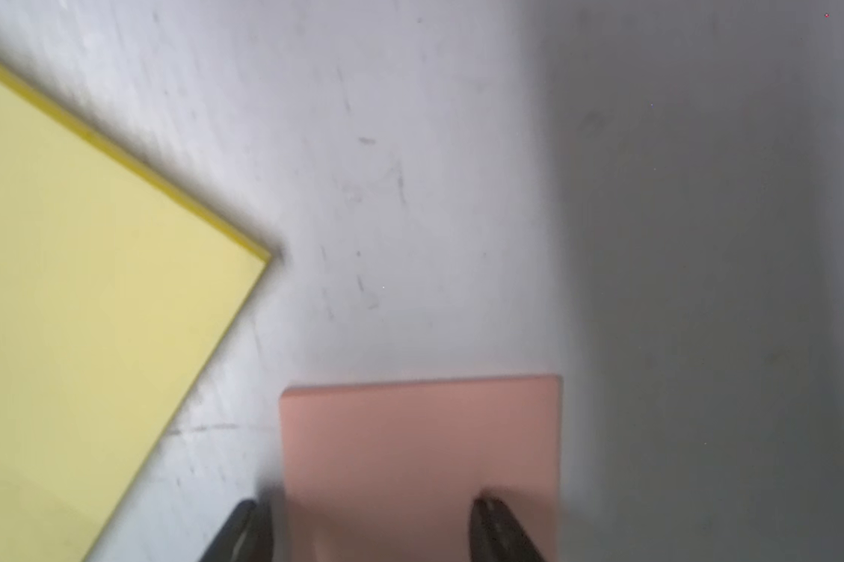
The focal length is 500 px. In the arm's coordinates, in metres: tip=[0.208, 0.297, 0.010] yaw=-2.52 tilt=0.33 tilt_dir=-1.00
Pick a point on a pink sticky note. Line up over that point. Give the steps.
Pink sticky note: pixel (396, 454)
Going straight down, the gripper lands at: (361, 516)
Gap right in the image: about 0.007 m
Gap up in the image: about 0.013 m
Image right, in the arm's axes = (cos(yaw), sin(yaw)) = (cos(-2.52), sin(-2.52)) = (-0.813, -0.582)
Image up, in the arm's axes = (-sin(yaw), cos(yaw)) = (0.582, -0.813)
Move = gap right * image right + gap up * image up = 0.007 * (-0.813, -0.582) + 0.013 * (0.582, -0.813) = (0.002, -0.015) m
New position = tip + move = (0.208, 0.297) + (0.002, -0.015) = (0.210, 0.282) m
Length of the move = sqrt(0.002^2 + (-0.015)^2) = 0.015 m
Lined up before the move (within 0.02 m)? 0.015 < 0.02, so yes
